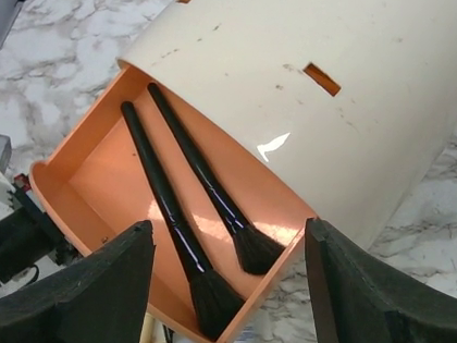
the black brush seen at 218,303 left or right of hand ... Left
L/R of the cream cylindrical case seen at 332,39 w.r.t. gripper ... Right
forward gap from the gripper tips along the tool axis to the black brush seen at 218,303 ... 2.5 centimeters
